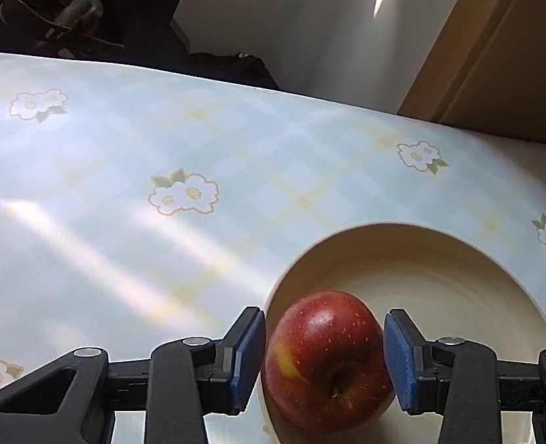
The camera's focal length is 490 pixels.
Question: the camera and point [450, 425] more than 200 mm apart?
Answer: No.

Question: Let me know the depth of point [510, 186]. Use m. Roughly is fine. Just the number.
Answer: 0.40

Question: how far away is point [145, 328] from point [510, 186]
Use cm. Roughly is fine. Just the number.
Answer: 32

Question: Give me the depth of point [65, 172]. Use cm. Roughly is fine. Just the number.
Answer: 30

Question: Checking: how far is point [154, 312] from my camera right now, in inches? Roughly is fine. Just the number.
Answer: 10

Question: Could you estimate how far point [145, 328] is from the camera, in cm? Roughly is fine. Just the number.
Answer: 25

